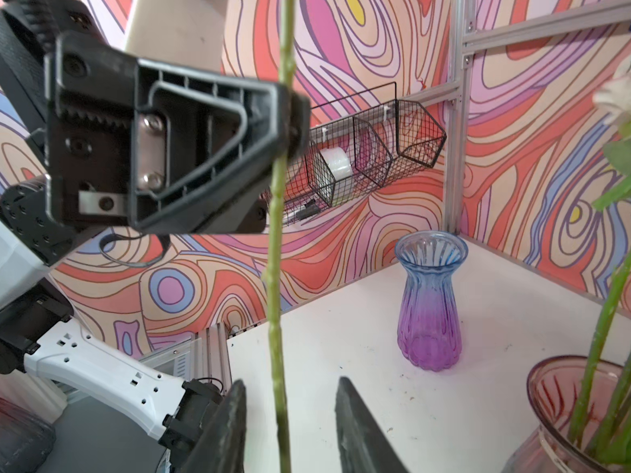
**Question:** Which direction, right or left, do you sweep the purple vase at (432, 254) to get it farther from the gripper, as the camera sees it?
**Answer:** right

**Question:** Suppose the picture is shown in a mirror. Does the purple vase then appear on the left?
**Answer:** yes

